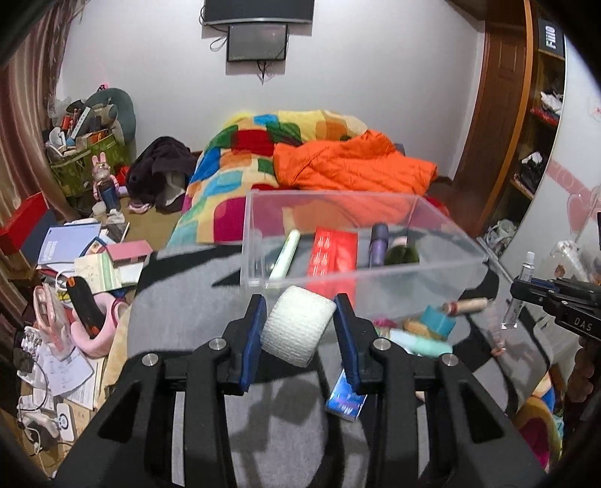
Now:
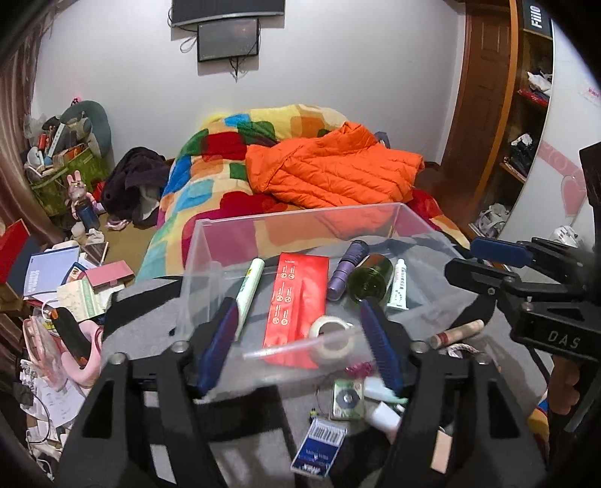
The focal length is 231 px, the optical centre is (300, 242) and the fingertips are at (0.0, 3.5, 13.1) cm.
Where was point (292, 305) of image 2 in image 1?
[327, 266]
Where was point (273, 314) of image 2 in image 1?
[311, 273]
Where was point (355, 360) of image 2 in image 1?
[382, 313]
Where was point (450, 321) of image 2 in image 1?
[459, 294]
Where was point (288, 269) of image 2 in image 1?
[324, 239]
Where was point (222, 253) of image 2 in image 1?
[265, 223]
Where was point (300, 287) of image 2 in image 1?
[334, 253]
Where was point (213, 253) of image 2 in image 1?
[257, 222]
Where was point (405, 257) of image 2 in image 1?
[420, 244]
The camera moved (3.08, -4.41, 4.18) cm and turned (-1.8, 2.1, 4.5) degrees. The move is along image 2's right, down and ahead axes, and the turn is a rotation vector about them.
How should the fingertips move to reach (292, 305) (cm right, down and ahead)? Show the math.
Same point in image 1: (327, 266)
Lens distortion: small
Corrected for the turn = (327, 266) rotated by (1.8, -2.1, -4.5) degrees = (320, 257)
Disparity in y = 257 - 305 = -48 px
Pixels from centre = 257 - 242 = 15 px
Depth = (focal length * move down - pixels from centre * move ahead) / disparity = (231 * (-4.41) - 15 * 4.18) / (-48) = (-1018.71 - 62.7) / (-48) = -1081.41 / (-48) = 22.5 cm
Right of the camera ~ -0.9 cm
Down from the camera ~ 6.3 cm
From the fingertips = (right, down, depth) - fingertips = (-0.9, 6.3, 22.5) - (0.0, 3.5, 13.1) = (-0.9, 2.8, 9.4) cm
Would the fingertips close on that exact spot? no
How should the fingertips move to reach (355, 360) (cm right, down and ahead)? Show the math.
Same point in image 1: (382, 313)
Lens distortion: too large to triangulate
Estimated depth ~ 17.5 cm
Right of the camera ~ 4.7 cm
Down from the camera ~ 10.1 cm
From the fingertips = (right, down, depth) - fingertips = (4.7, 10.1, 17.5) - (0.0, 3.5, 13.1) = (4.7, 6.6, 4.4) cm
Would the fingertips close on that exact spot? no
